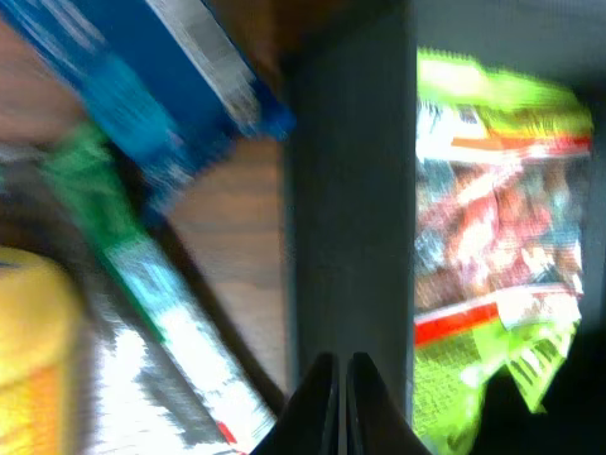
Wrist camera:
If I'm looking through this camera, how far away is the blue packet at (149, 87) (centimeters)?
The distance between the lens and the blue packet at (149, 87) is 10.0 cm.

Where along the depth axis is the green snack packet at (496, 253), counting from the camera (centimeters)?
The camera sees the green snack packet at (496, 253) at a depth of 16.8 cm.

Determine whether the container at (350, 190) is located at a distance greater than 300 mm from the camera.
no

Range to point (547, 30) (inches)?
Relative to the camera, point (547, 30) sits at a depth of 4.6 in.

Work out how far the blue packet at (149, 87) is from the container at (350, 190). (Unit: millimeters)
The direct distance between the blue packet at (149, 87) and the container at (350, 190) works out to 57 mm.

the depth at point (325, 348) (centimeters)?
In camera coordinates, point (325, 348) has a depth of 14.3 cm.

